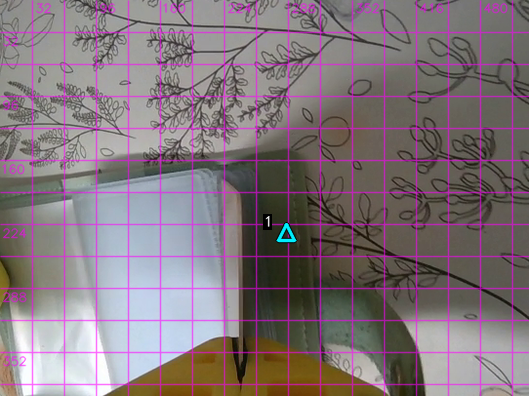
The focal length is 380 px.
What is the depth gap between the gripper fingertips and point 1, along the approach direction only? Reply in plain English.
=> Only counting the approach direction, point 1 is forward of the fingertip plane by 1.5 inches.
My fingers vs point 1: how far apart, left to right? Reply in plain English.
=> The arm's lateral step to align the jaws with point 1 is 0.6 inches to the right.
